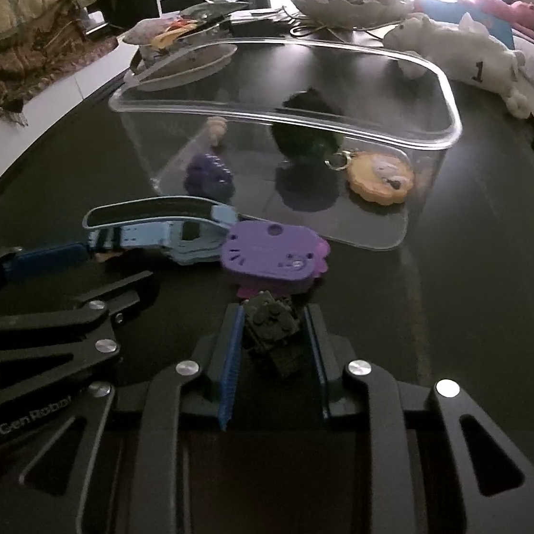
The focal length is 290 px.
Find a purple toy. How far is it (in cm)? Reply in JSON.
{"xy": [282, 259], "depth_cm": 16.4}
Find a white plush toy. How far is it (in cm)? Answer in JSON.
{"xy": [471, 56], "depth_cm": 34.3}
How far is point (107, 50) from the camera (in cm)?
109.1
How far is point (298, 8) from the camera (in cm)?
47.9
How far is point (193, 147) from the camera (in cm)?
18.4
